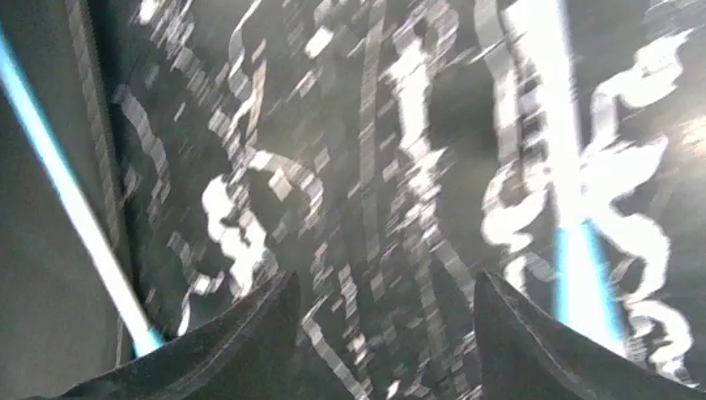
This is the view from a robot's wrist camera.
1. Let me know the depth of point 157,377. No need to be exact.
8 cm.
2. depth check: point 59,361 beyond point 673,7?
Yes.
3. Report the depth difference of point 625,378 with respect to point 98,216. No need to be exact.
-22 cm.
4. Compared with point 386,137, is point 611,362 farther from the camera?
No.
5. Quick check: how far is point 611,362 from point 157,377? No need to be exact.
7 cm.
